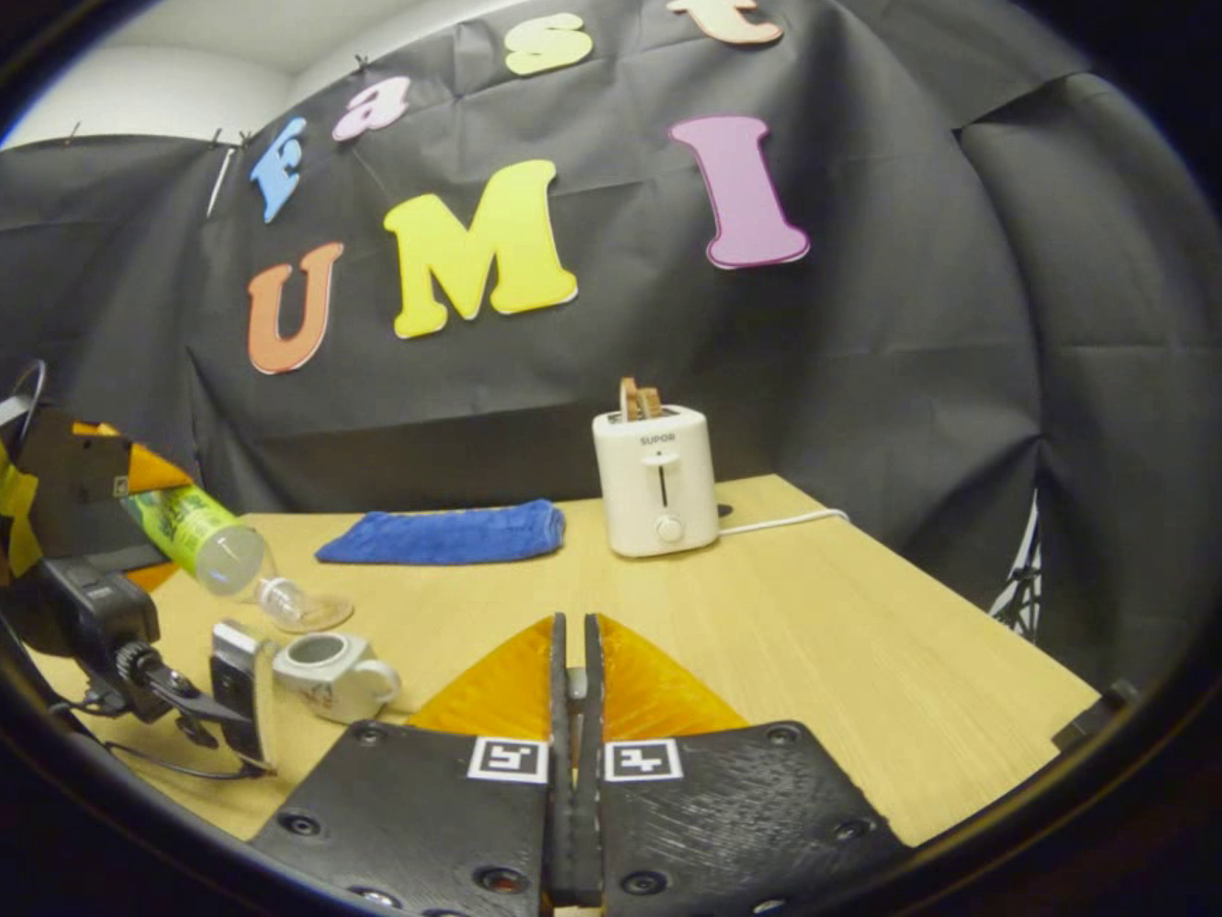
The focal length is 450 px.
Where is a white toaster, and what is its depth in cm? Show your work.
Pixel: (656, 475)
Edge pixels: (601, 488), (712, 472)
Size in pixels = √((712 - 601)² + (488 - 472)²) = 112 px
True size ≈ 12.0 cm
Depth = focal length · true size / size in pixels = 450 · 12.0 / 112 = 48.2 cm
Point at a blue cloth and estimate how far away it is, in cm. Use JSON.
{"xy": [482, 534], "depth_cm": 57.4}
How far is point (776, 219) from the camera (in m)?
0.550
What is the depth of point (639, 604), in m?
0.367
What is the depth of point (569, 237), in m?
0.675
